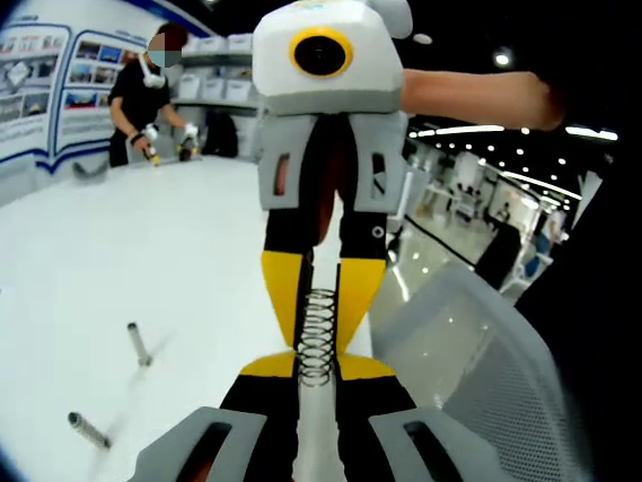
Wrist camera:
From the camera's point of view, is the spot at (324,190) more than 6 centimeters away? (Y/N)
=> Y
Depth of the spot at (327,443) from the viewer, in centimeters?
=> 16.6
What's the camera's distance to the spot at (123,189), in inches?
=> 23.9
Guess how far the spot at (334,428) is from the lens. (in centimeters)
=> 18.3
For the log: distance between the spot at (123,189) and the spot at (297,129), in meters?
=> 0.831
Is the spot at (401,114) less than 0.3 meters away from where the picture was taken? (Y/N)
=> Y
